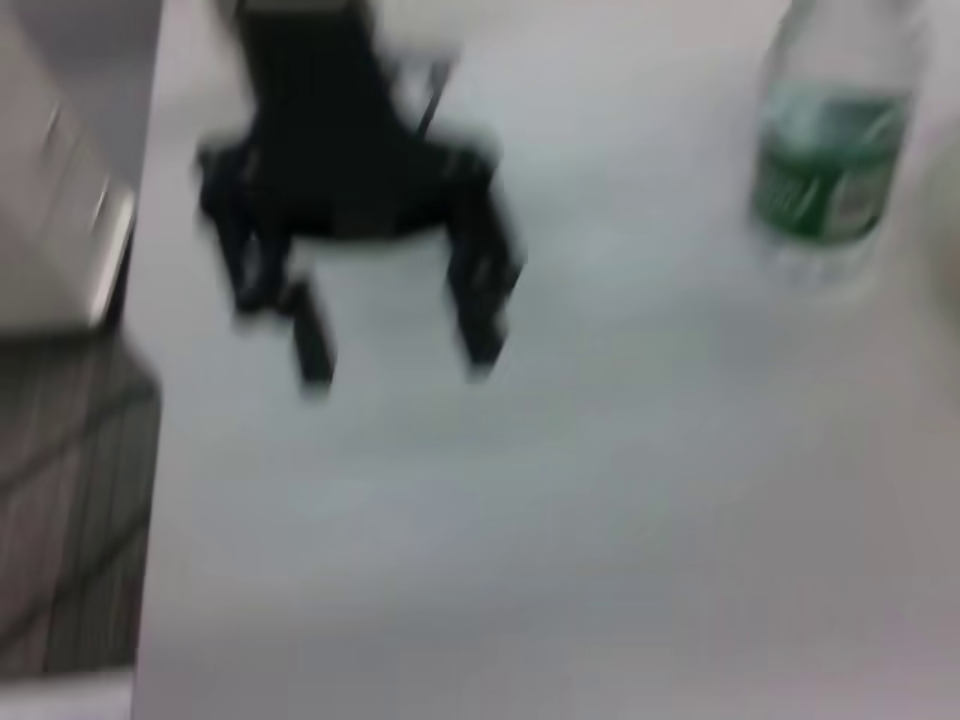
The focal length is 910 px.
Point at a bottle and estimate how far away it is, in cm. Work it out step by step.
Pixel: (845, 66)
Edge pixels: (763, 126), (902, 145)
Apparent span = sqrt((902 - 763)**2 + (145 - 126)**2) = 140 px
Real span ~ 5.5 cm
Depth = focal length * real span / apparent span = 910 * 5.5 / 140 = 35.8 cm
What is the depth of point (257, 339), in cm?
45.1
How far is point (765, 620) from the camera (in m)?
0.337
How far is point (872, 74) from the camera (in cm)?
34.2
